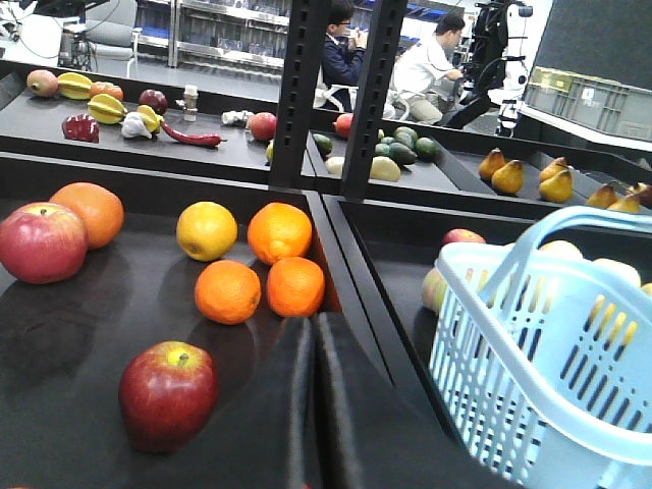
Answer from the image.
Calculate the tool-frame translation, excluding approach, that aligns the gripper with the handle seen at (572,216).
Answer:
Right: 19.0 cm, down: 6.0 cm
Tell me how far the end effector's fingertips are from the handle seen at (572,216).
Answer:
Approx. 31.3 cm
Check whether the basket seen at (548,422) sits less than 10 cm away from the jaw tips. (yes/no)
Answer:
No
